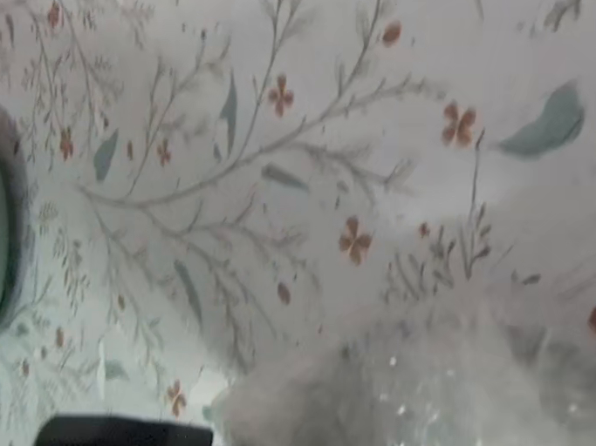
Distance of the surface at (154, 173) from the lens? approx. 0.304 m
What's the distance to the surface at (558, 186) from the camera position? approx. 0.140 m
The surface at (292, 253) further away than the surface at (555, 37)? yes
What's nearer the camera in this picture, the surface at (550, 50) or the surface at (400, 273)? the surface at (550, 50)
